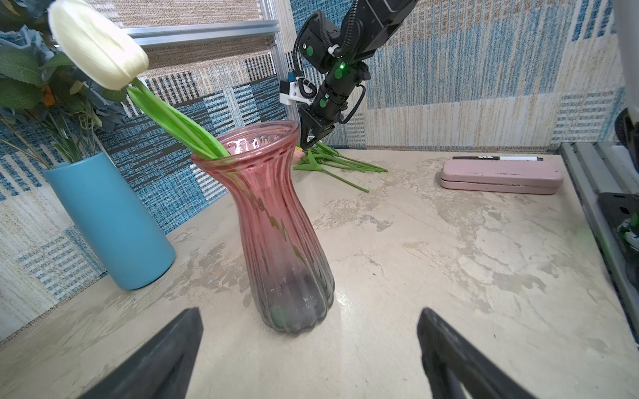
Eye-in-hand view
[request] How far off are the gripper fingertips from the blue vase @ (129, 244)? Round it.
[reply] It's 40 centimetres.
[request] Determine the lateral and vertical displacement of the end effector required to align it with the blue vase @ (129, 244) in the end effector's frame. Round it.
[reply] The sideways and vertical offset from the gripper's axis to the blue vase @ (129, 244) is 29 centimetres to the left and 15 centimetres down.
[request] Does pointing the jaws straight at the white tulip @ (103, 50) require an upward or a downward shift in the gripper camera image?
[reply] Go up to aim at the white tulip @ (103, 50).
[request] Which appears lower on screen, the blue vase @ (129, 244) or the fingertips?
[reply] The fingertips are lower in the image.
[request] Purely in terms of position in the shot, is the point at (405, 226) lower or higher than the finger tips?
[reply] The point at (405, 226) is higher in the shot.
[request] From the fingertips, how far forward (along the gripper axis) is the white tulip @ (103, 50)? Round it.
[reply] Roughly 9 centimetres ahead of the tips.
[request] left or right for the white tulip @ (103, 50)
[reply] Pretty sure it's left.
